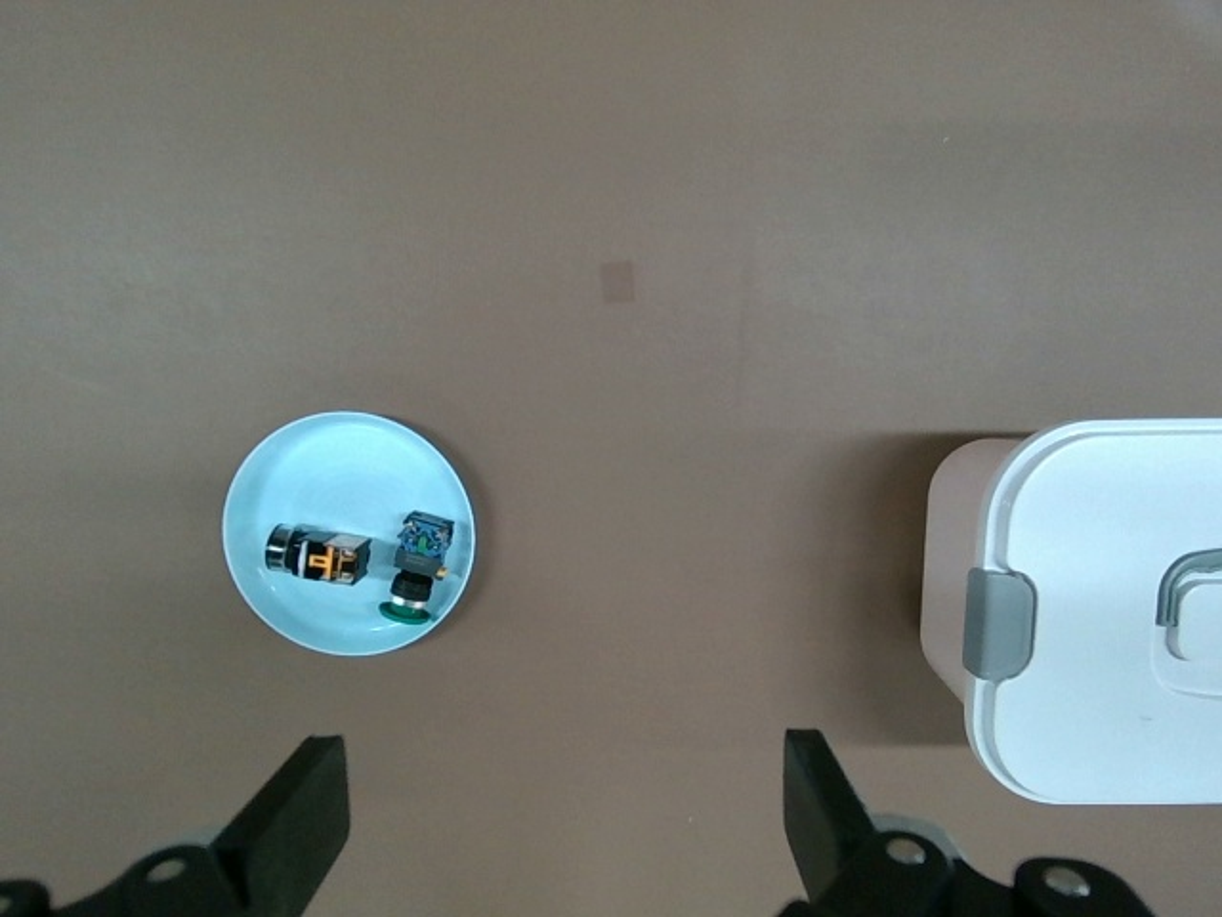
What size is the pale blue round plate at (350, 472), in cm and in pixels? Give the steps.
True span ~ 18.5 cm
Edges: (222, 533), (474, 533)
Span in pixels = 474 - 222 = 252 px
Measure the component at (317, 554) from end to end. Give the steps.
True span ~ 7.1 cm
Edges: (266, 545), (367, 563)
Span in pixels = sqrt((367 - 266)**2 + (563 - 545)**2) = 103 px
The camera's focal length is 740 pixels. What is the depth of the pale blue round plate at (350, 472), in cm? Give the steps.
Distance = focal length * true span / span in pixels = 740 * 18.5 / 252 = 54.3 cm
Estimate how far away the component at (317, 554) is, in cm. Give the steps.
Distance = focal length * true span / span in pixels = 740 * 7.1 / 103 = 51.0 cm
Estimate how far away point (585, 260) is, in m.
0.54
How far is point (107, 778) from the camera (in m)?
0.58
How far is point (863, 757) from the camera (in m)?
0.60
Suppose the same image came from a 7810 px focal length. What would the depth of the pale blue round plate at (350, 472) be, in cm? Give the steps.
Distance = focal length * true span / span in pixels = 7810 * 18.5 / 252 = 573.4 cm
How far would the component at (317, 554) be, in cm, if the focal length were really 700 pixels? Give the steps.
Distance = focal length * true span / span in pixels = 700 * 7.1 / 103 = 48.3 cm
